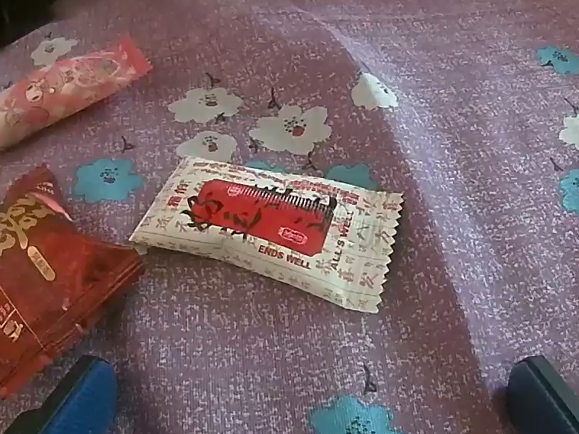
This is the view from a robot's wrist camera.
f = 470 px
Operator: How far away from the viewer does the small red candy packet near (320,234) sit?
Robot: Roughly 0.126m.
Operator: The length of the small red candy packet near (320,234) is what?
Robot: Maybe 0.070m.
